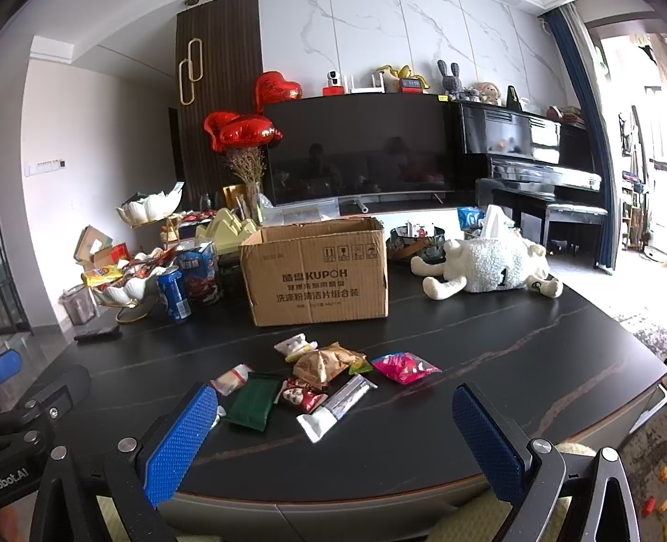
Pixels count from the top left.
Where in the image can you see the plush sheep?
488,266
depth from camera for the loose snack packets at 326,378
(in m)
0.322 m
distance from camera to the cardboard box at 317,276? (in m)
0.453 m
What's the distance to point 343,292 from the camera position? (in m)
0.462 m
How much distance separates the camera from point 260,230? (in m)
0.574 m
